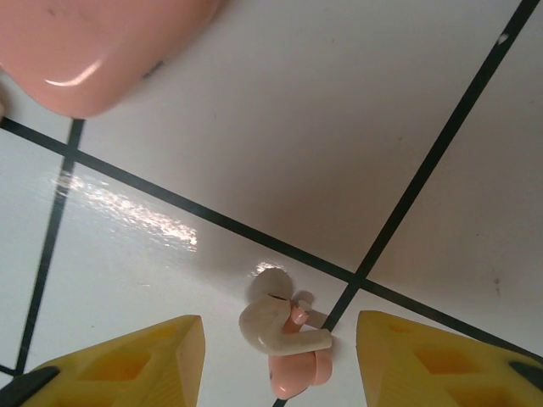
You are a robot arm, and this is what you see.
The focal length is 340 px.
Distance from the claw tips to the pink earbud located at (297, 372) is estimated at 2.6 cm.
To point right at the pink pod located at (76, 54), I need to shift 4.6 cm to the left and 7.0 cm up.
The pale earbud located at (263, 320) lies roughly 1.6 cm from the fingertips.
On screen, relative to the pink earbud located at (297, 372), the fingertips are higher.
